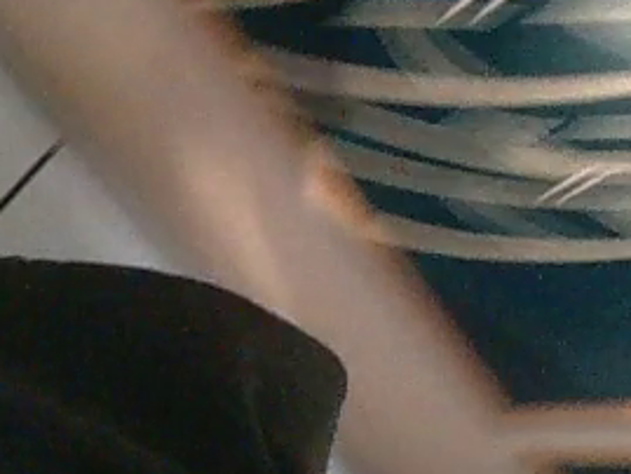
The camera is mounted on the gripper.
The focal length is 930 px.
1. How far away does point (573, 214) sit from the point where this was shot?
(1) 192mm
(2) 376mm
2
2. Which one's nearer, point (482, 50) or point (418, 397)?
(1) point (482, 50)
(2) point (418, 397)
1
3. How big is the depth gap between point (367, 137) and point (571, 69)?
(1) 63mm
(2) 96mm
1
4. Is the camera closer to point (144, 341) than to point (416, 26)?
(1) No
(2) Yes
2
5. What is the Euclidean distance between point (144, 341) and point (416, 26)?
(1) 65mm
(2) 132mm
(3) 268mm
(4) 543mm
3
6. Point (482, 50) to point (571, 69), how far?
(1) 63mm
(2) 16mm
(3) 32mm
3
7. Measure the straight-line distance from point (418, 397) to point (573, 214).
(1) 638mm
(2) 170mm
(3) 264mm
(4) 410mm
2
